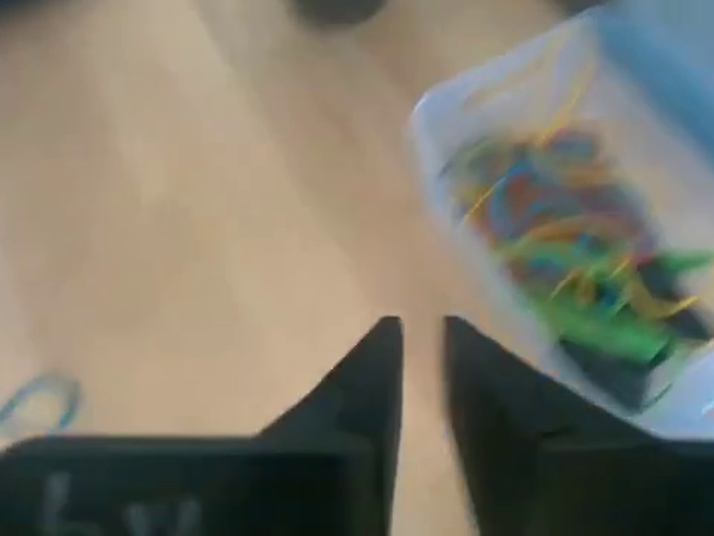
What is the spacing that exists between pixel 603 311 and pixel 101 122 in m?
0.355

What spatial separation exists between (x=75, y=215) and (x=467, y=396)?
1.055ft

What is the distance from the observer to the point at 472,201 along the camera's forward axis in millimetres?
309

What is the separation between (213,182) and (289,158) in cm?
5.4

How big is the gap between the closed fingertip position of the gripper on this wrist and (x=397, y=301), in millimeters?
182

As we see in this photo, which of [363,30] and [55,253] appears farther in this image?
[363,30]

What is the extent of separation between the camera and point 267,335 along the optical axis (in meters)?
0.289

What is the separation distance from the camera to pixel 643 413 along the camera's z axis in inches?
10.18

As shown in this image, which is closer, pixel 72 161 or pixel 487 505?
pixel 487 505

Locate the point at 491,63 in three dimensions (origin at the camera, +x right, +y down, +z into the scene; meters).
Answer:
(0.099, -0.150, 0.348)

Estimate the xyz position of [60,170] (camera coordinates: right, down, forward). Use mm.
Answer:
(-208, -68, 339)

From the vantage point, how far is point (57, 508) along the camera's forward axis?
0.116 feet

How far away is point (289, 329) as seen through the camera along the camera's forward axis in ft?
0.949

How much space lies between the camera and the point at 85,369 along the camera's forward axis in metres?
0.288

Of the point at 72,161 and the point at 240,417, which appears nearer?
the point at 240,417

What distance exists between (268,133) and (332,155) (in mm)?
50

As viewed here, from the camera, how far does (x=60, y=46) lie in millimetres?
379

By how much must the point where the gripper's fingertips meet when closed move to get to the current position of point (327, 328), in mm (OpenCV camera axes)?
(-30, 18, 179)

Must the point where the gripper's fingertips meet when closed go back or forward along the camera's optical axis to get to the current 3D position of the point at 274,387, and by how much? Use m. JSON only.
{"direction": "forward", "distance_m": 0.169}

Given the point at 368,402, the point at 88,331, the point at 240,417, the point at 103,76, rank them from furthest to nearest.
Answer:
the point at 103,76
the point at 88,331
the point at 240,417
the point at 368,402

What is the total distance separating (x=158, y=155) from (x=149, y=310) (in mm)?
112

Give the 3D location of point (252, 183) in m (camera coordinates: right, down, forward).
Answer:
(-0.070, -0.057, 0.326)

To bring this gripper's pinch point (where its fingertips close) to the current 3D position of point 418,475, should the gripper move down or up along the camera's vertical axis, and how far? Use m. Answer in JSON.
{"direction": "down", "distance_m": 0.093}

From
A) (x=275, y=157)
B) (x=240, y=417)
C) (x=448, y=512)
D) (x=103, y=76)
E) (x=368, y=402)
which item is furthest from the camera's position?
(x=103, y=76)

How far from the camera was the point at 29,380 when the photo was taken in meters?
0.288

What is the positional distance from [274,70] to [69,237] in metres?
0.185

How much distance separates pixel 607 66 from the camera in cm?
33.9
